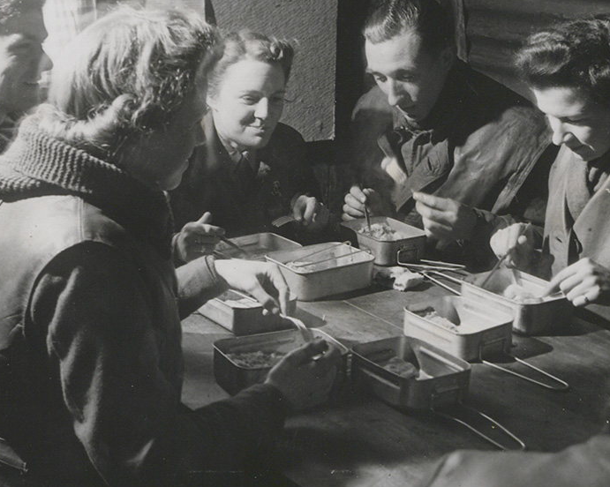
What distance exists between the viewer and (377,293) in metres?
2.29

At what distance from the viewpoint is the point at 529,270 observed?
2.44 metres

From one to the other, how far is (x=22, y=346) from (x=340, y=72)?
2221 millimetres

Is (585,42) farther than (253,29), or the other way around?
(253,29)

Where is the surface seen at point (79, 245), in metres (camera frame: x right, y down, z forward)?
(-0.38, 0.00, 1.17)

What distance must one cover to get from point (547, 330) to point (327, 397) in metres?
0.78

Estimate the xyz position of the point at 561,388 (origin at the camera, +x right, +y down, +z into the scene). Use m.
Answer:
(0.63, 0.36, 1.69)

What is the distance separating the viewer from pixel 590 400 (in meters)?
1.64

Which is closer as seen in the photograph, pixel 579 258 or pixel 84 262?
pixel 84 262

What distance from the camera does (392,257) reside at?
2.49m

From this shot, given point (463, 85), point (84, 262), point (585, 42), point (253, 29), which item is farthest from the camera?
point (463, 85)

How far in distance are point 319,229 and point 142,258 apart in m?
1.71

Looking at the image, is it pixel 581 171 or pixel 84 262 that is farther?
pixel 581 171

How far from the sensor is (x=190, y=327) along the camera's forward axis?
201cm

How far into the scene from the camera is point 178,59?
1258 millimetres

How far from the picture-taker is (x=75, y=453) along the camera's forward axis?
1.35m

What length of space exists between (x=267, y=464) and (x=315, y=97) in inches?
78.5

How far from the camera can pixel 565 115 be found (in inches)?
85.7

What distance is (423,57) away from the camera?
120 inches

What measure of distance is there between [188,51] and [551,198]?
5.59ft

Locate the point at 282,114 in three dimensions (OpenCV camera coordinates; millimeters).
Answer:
(-97, -549, 2926)

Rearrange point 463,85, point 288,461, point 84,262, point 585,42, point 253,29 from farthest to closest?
point 463,85, point 253,29, point 585,42, point 288,461, point 84,262

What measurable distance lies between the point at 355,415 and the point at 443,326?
37cm
